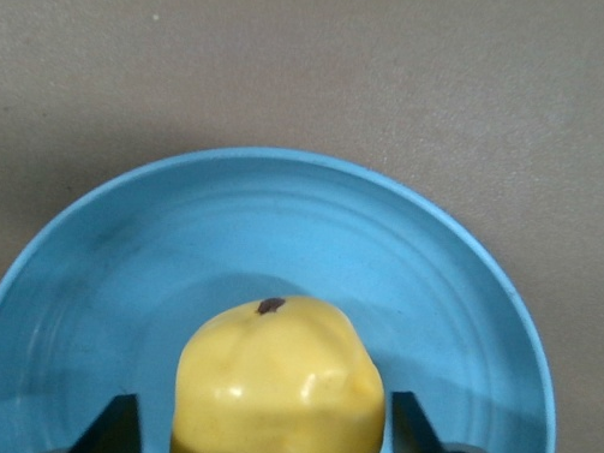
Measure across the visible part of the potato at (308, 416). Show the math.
True size: about 5.9 cm
Edges: (173, 416), (384, 416)
Size in pixels = 384 - 173 = 211 px
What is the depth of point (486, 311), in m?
0.151
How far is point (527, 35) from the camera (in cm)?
15.3
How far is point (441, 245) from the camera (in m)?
0.147
